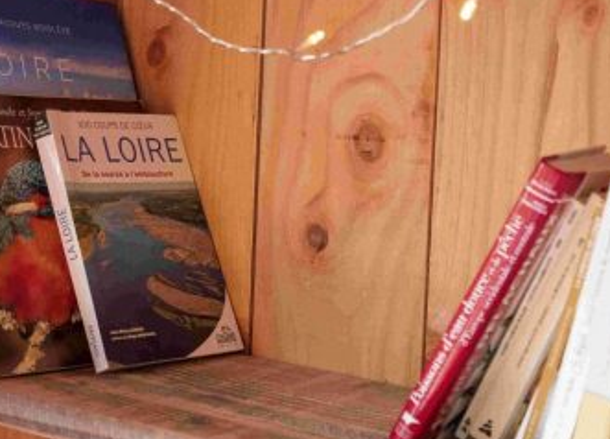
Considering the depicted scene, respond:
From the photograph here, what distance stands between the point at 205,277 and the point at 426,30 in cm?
29

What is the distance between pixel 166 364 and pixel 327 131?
0.23 metres

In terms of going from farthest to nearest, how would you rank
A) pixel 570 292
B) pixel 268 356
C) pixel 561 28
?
pixel 268 356
pixel 561 28
pixel 570 292

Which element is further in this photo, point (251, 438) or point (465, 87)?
point (465, 87)

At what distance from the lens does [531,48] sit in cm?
96

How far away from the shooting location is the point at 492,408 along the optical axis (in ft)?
2.76

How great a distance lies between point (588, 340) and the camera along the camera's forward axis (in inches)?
29.3

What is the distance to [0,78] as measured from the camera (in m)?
1.10

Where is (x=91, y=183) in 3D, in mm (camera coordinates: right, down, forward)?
(-172, -29, 1045)

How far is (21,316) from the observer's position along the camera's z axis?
1.01 m

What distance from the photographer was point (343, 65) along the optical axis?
1.06m

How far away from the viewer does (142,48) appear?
3.93ft

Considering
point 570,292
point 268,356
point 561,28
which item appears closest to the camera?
point 570,292

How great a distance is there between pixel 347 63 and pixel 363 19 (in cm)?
4

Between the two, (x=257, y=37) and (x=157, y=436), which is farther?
(x=257, y=37)

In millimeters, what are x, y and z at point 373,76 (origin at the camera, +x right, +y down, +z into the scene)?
(55, -115, 1044)

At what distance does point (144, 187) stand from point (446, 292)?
27cm

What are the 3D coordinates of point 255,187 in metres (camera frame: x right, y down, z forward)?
(-0.04, -0.03, 1.12)

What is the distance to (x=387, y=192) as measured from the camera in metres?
1.04

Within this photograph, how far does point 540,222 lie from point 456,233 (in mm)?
214

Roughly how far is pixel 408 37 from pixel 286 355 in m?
0.29

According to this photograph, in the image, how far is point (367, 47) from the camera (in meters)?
1.05
